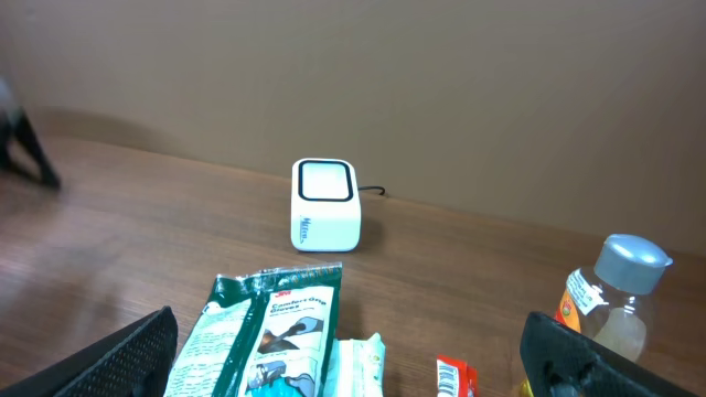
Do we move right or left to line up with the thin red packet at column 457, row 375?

Right.

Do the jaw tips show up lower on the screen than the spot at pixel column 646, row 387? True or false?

False.

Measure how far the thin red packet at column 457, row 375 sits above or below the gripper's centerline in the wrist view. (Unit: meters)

0.154 m down.

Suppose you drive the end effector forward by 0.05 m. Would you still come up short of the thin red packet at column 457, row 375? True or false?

True.

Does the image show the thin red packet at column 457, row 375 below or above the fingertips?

Below.

